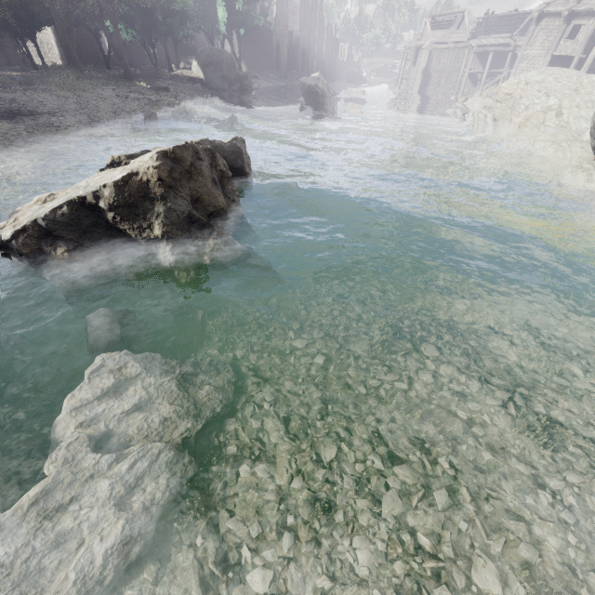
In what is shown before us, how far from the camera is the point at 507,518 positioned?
2.95 meters

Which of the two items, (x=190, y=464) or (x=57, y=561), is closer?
(x=57, y=561)

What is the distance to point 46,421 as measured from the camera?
3.71 meters

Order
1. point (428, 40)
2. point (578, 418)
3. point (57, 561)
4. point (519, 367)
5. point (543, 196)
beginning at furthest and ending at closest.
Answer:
point (428, 40) > point (543, 196) > point (519, 367) > point (578, 418) > point (57, 561)

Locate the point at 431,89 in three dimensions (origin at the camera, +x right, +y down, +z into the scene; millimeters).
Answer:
(19191, -29684, 42500)

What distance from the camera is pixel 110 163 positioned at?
18.8ft

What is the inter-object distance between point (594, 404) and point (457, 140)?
22503mm

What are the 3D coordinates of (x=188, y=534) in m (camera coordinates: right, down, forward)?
(-1.06, 2.30, 2.89)

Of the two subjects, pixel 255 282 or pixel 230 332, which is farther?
pixel 255 282

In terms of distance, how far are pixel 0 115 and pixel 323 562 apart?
1560 cm

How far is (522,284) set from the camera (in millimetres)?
6340

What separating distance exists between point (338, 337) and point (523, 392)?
264 cm

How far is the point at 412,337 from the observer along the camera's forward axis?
4.88 meters

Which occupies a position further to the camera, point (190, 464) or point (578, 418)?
point (578, 418)

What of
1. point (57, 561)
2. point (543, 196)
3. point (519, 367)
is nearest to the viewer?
point (57, 561)

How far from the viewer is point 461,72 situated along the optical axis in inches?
1607

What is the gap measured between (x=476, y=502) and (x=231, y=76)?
35.0 metres

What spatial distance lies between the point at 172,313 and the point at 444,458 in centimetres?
463

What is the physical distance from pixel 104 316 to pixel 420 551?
15.0ft

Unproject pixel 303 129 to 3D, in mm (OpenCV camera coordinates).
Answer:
(421, -11695, 20734)

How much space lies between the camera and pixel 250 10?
113 ft

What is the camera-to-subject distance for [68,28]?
20.6 meters

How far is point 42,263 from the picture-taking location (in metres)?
4.28
